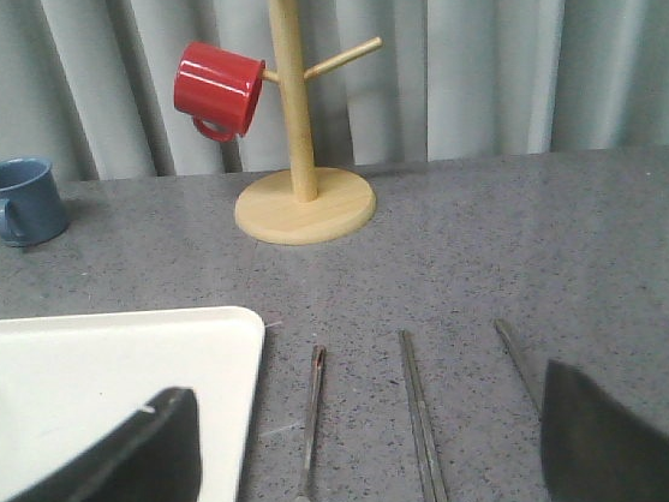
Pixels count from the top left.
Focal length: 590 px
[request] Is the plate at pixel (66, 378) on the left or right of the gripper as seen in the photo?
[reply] left
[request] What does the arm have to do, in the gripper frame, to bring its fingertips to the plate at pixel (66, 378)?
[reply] 221 mm left / 161 mm down / 279 mm forward
